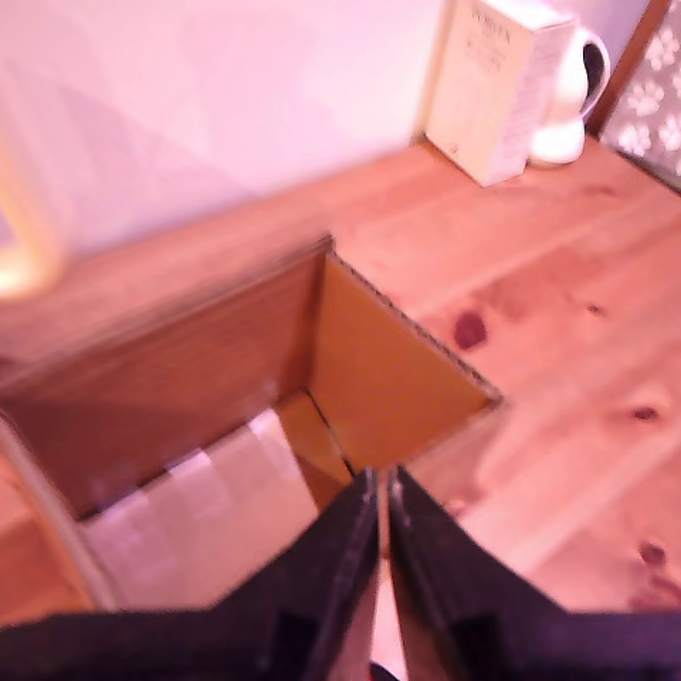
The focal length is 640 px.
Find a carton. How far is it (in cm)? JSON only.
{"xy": [179, 443], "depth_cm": 34.0}
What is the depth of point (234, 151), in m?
0.513
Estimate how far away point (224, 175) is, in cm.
52.5
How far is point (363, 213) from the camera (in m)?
0.563
